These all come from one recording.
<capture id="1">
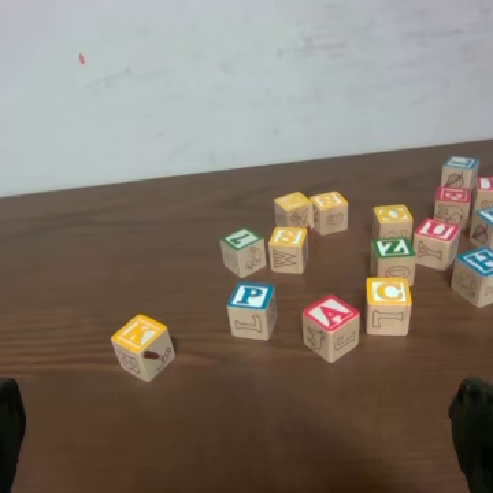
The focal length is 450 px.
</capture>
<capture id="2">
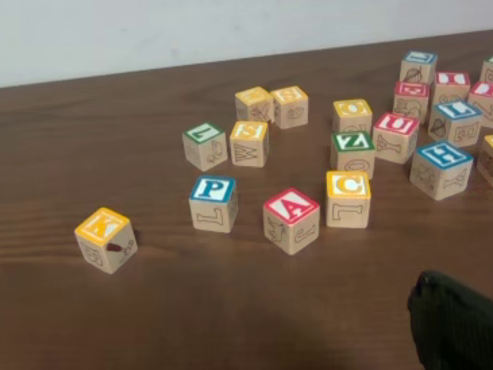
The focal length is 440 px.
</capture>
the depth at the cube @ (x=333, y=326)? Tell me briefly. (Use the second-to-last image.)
The camera is 11.7 inches from the cube @ (x=333, y=326).
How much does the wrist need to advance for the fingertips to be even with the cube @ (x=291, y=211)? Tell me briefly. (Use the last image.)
7.1 inches.
